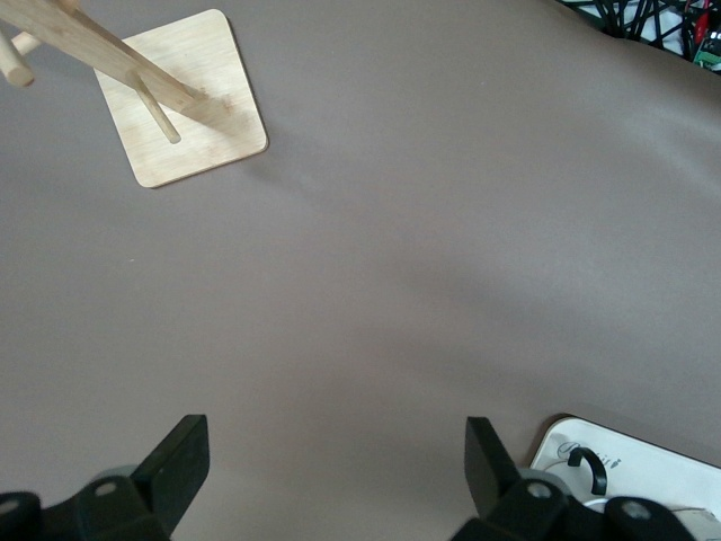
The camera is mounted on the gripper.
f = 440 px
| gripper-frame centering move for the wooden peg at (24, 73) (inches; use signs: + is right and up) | [-5.4, 5.8] |
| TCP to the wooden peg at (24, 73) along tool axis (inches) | 1.4 |
